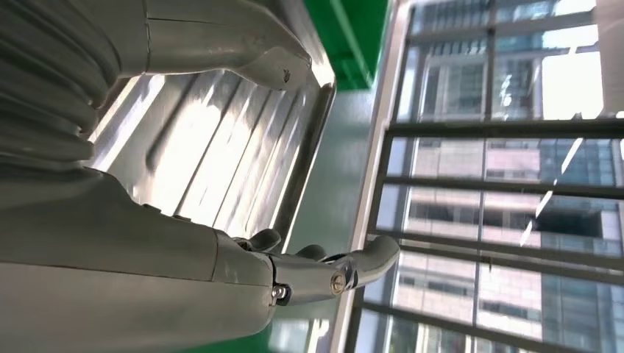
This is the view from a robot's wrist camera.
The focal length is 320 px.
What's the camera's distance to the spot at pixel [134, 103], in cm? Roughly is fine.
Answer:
21 cm
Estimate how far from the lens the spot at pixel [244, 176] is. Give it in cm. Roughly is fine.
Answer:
32 cm
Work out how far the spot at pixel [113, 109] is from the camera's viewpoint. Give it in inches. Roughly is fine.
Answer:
8 in
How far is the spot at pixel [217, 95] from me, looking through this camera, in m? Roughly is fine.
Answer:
0.28 m
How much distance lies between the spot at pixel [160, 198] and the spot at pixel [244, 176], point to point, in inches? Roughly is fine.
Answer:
4 in
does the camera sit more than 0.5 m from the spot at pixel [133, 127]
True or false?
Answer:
false
